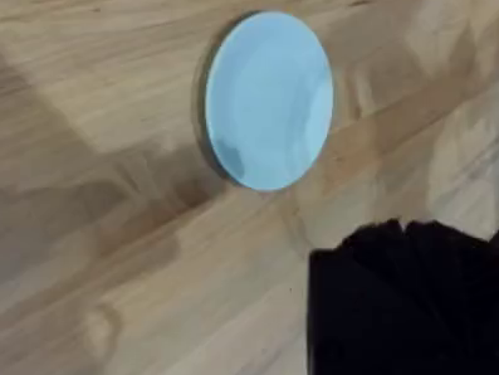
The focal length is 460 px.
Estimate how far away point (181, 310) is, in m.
0.288
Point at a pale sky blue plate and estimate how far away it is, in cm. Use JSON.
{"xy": [269, 79], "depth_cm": 30.0}
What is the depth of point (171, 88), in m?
0.253
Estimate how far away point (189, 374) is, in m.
0.304
